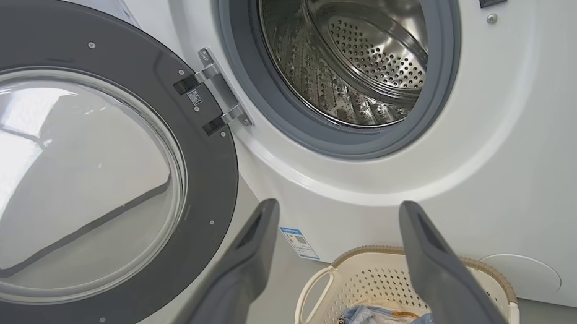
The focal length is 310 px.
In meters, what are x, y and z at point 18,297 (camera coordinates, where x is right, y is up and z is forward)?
(-0.351, -0.177, 0.428)

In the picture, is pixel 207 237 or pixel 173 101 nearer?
pixel 173 101

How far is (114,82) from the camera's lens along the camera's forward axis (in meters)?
0.418

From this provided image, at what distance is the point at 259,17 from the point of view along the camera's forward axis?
0.463 metres

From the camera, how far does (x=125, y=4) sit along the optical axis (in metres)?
0.488

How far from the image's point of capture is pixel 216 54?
46.7 cm

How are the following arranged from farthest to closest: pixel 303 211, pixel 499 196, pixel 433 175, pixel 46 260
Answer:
1. pixel 303 211
2. pixel 46 260
3. pixel 433 175
4. pixel 499 196

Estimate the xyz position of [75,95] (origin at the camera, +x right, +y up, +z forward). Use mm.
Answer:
(-269, 84, 415)

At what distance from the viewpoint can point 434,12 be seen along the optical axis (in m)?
0.261

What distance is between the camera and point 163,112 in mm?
447

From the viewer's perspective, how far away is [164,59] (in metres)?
0.448

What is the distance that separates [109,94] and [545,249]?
582 millimetres

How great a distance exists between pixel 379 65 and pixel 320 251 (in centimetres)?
43.1

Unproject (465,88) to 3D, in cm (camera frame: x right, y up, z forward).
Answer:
(18.0, 7.5, 29.0)

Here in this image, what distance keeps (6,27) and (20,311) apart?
353 millimetres

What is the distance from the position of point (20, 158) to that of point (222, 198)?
26.3 centimetres

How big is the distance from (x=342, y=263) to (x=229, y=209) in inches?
8.27

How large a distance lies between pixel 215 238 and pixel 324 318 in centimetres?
21.9

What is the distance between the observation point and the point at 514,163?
0.288m

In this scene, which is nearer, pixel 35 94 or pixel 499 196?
pixel 499 196

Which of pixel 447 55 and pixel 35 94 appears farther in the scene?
pixel 35 94

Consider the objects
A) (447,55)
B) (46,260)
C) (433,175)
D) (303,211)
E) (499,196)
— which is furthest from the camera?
(303,211)

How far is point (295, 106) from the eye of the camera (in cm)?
50.7
